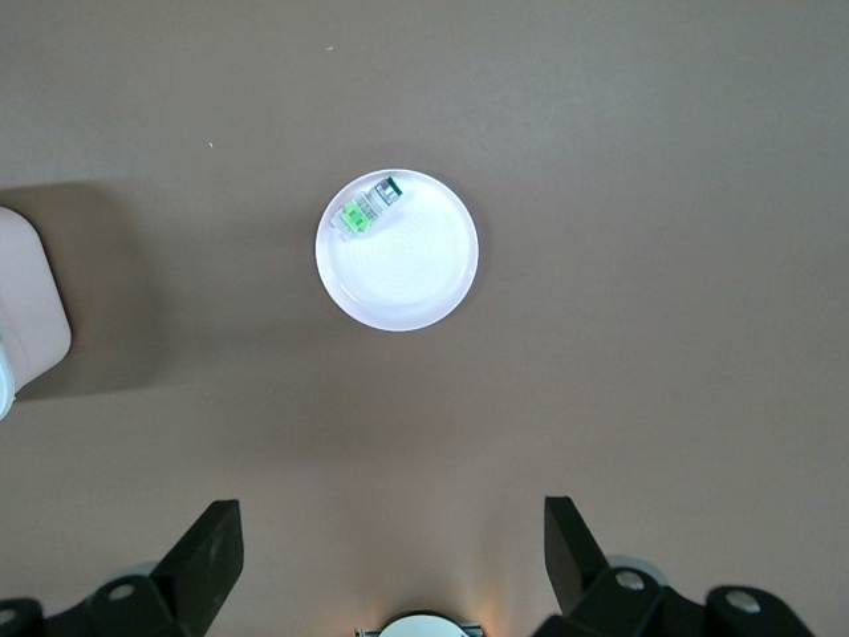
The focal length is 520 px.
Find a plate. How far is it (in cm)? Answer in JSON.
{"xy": [399, 278], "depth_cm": 60.3}
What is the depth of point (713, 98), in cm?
54.5
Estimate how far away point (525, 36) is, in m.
0.531
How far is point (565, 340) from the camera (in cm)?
62.5
